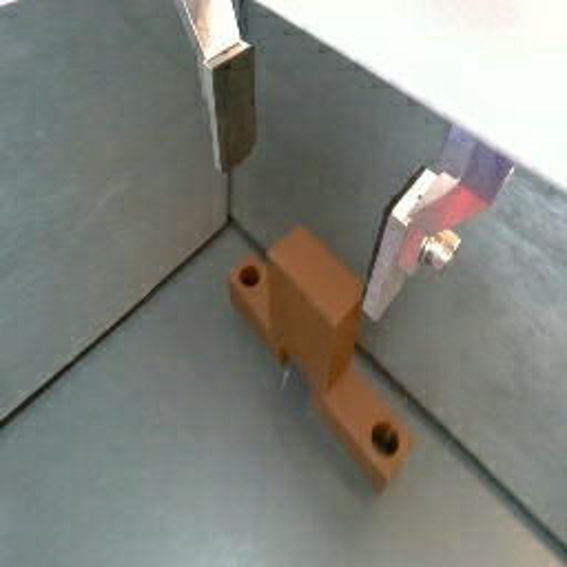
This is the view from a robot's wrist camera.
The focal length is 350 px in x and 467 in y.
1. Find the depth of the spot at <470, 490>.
Its depth is about 25.2 cm.
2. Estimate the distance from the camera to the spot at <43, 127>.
Depth: 28.6 cm.
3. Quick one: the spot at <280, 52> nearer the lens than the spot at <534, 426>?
No
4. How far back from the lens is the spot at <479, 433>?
Depth: 25.2 cm.
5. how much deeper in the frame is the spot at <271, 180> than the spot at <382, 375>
Close to 5.6 cm.
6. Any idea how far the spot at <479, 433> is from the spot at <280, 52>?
29.8 cm or so.
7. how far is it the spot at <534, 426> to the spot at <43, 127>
Best guess: 41.2 cm.
